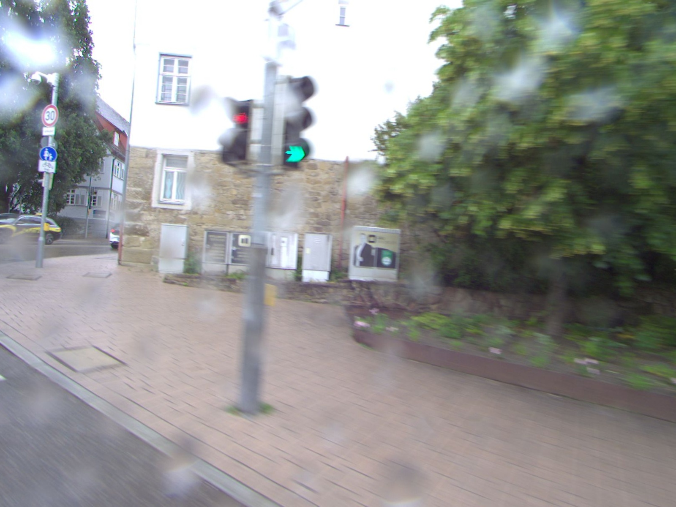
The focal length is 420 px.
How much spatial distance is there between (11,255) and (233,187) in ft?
26.2

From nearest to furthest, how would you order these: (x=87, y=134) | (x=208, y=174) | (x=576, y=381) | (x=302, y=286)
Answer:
1. (x=576, y=381)
2. (x=302, y=286)
3. (x=208, y=174)
4. (x=87, y=134)

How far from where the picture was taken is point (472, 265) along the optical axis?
11.3m

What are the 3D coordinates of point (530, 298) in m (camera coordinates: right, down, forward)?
(5.12, 1.17, 11.39)

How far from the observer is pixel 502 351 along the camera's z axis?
20.1 feet

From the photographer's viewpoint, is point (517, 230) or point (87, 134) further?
point (87, 134)

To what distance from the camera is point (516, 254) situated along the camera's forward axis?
1130cm

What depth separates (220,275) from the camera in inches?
488

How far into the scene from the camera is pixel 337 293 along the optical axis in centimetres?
1115

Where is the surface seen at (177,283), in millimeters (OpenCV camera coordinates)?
(-4286, 772, 10849)

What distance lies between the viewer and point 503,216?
6175mm

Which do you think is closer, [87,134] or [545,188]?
[545,188]

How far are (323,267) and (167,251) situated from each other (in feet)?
15.5

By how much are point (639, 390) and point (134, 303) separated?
25.9 feet

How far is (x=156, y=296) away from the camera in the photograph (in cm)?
876

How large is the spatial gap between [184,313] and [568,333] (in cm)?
689

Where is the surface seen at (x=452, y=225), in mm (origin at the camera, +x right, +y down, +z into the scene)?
(1735, -400, 6467)

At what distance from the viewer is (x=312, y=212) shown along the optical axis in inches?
530

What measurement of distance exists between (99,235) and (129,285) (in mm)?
30479

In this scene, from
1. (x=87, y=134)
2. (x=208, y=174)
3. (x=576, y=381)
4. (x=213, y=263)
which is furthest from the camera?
(x=87, y=134)

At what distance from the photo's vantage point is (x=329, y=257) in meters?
12.6

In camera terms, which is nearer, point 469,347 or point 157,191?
point 469,347

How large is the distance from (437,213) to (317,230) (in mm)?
7080
